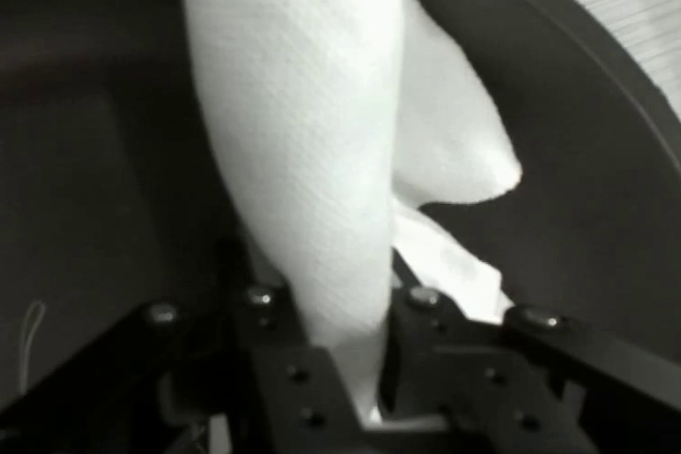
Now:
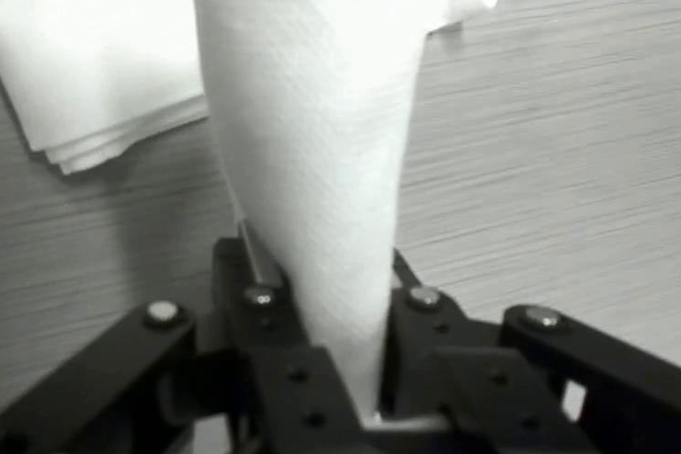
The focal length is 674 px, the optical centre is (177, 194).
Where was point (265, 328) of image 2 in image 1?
on the gripper
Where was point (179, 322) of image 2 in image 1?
on the gripper
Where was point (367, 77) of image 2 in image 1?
moved
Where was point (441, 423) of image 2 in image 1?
on the gripper
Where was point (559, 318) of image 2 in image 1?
on the gripper
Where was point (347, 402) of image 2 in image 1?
on the gripper
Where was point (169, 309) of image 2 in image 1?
on the gripper
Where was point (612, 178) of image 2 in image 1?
out of view
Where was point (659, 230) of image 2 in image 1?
out of view
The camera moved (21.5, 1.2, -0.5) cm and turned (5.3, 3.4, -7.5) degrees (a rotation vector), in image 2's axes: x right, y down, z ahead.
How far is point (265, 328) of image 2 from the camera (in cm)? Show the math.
In image 1: it moves with the camera, so can't triangulate
Depth by eye ~ 12.0 cm
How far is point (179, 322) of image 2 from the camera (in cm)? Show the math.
In image 1: it moves with the camera, so can't triangulate
Depth by eye ~ 11.9 cm
